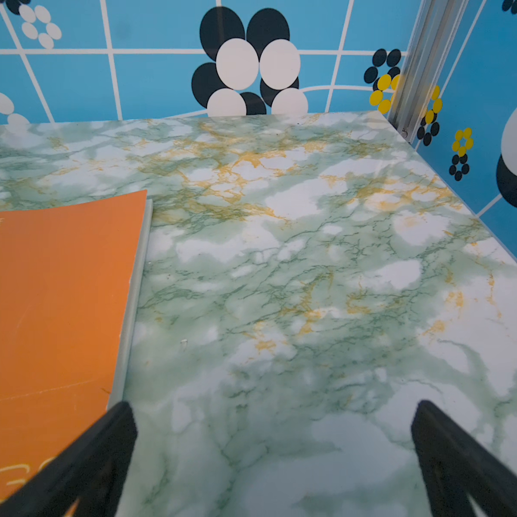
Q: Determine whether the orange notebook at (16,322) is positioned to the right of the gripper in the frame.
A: no
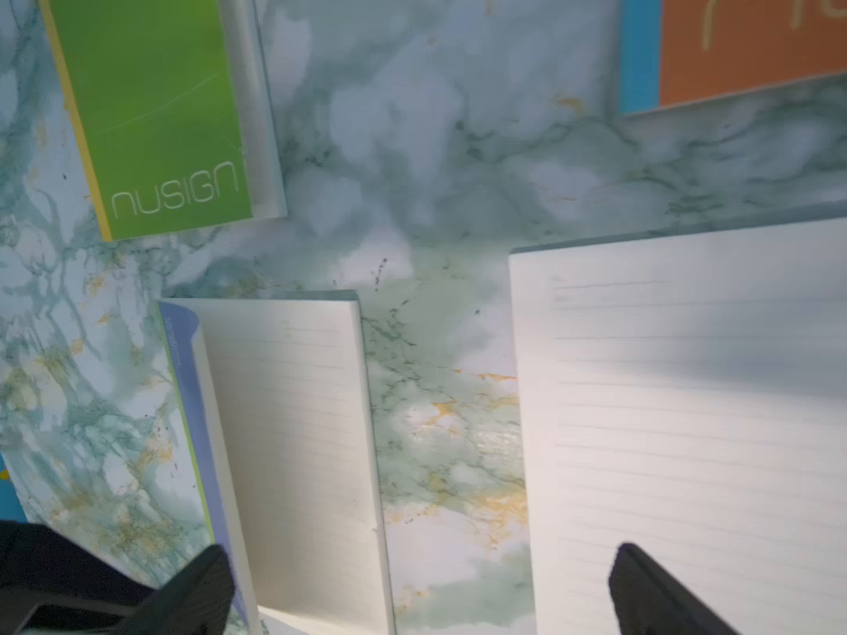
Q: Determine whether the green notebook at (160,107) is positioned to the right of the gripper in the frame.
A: no
